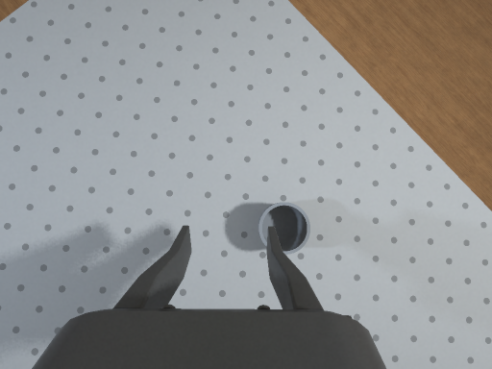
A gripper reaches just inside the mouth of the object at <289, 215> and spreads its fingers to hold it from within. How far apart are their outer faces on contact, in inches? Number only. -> 1.5
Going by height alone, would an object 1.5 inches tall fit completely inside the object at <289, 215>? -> no
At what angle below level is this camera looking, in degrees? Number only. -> 85
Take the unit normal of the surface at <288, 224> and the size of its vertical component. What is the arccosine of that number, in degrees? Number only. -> 0
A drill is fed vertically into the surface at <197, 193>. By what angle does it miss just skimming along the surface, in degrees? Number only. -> 90
